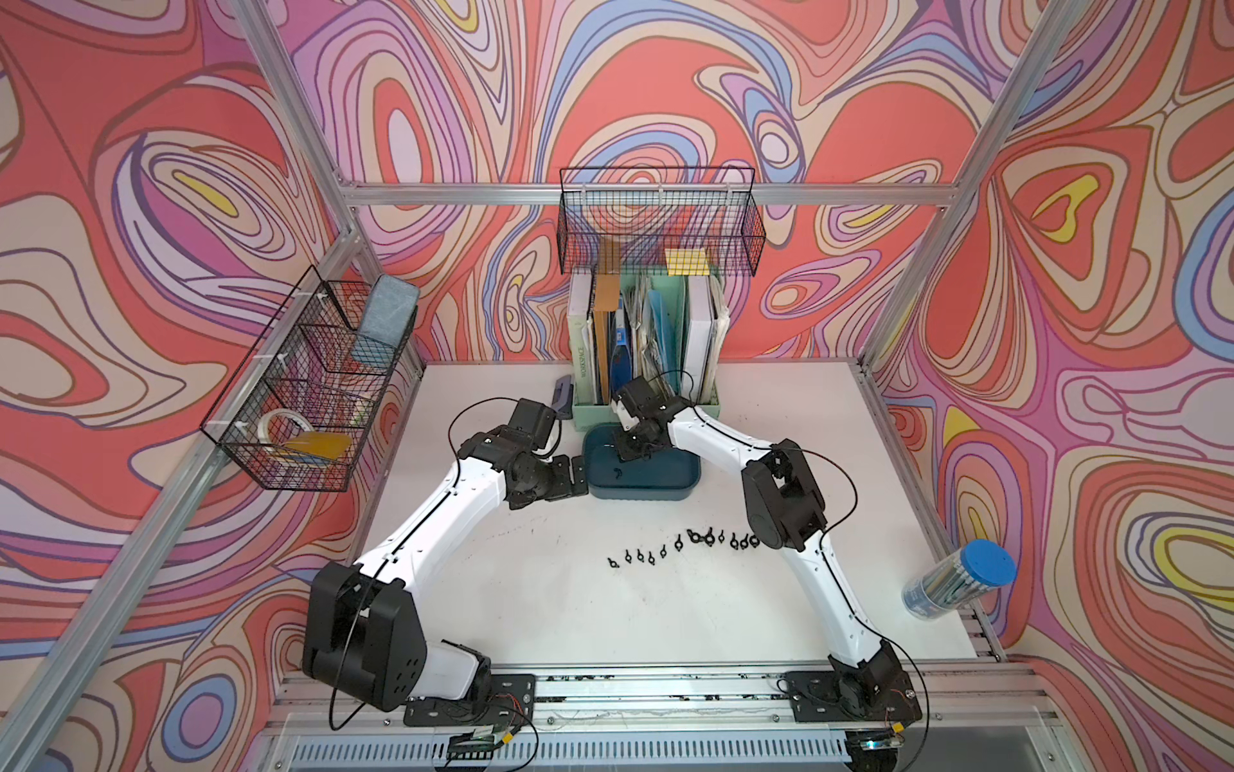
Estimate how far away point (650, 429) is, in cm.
79.5
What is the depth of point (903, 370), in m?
1.12
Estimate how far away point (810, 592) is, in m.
0.66
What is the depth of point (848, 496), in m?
0.60
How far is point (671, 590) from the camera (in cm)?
86.6
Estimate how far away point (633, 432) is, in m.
0.92
